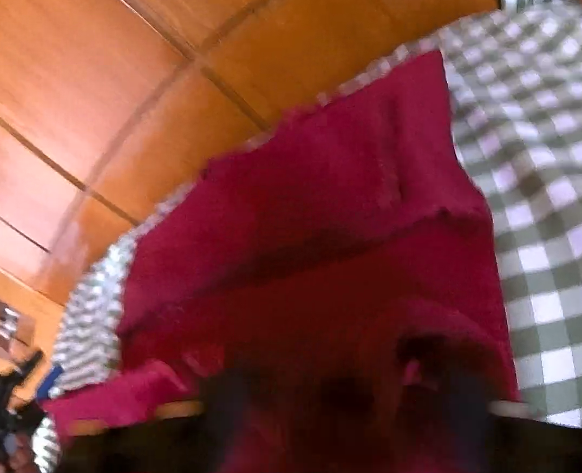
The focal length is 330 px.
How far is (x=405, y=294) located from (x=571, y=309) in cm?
8.1

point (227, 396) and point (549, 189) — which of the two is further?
point (549, 189)

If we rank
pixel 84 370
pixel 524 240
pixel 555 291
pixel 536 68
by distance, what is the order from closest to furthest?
1. pixel 555 291
2. pixel 524 240
3. pixel 536 68
4. pixel 84 370

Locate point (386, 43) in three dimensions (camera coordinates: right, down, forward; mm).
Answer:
(109, -248, 362)

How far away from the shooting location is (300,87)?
430 millimetres

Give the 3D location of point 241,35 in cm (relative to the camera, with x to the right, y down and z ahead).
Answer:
(-7.3, -25.9, 37.7)

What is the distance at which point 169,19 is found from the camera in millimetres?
355

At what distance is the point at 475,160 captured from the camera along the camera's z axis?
7.04 inches

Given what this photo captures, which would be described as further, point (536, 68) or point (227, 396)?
point (536, 68)

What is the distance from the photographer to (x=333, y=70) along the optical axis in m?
0.405

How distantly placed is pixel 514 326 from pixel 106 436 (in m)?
0.160

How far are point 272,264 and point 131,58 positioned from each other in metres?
0.402

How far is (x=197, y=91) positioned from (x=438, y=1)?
1.131 ft

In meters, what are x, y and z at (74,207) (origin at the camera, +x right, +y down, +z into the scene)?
(-0.509, -0.077, 0.661)

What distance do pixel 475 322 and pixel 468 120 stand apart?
144mm

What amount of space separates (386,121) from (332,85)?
250 mm

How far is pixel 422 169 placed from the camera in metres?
0.174

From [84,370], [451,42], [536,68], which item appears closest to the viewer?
[536,68]

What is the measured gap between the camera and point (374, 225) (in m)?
0.183

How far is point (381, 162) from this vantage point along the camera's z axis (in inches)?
7.67

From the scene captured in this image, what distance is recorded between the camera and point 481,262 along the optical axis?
0.145m

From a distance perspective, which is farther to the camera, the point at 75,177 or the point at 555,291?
the point at 75,177

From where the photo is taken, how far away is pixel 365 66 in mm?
392
